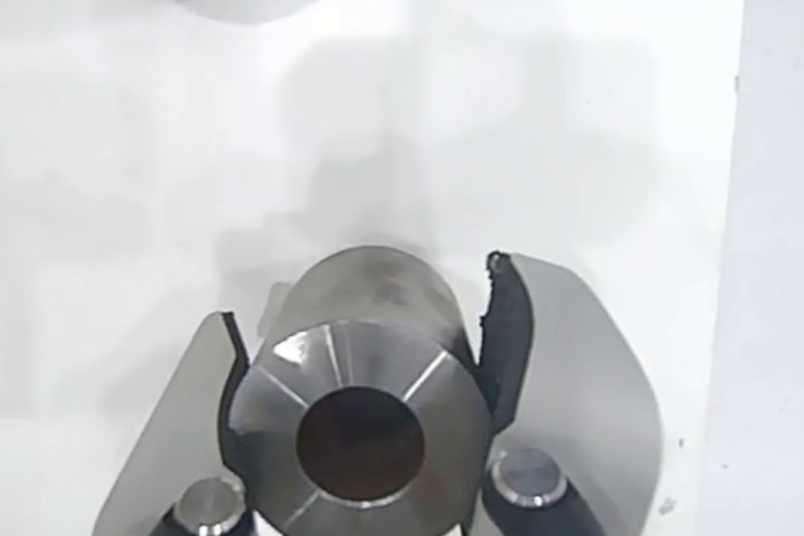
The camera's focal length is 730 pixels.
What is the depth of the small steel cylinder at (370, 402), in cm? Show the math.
True size ≈ 3.4 cm
Endpoints: (235, 441), (472, 374)
Apparent size = √((472 − 235)² + (441 − 374)²) = 246 px
Depth = focal length × true size / apparent size = 730 × 3.4 / 246 = 10.1 cm
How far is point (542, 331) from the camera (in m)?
0.097
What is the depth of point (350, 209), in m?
0.144
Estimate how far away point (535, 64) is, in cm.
13.2
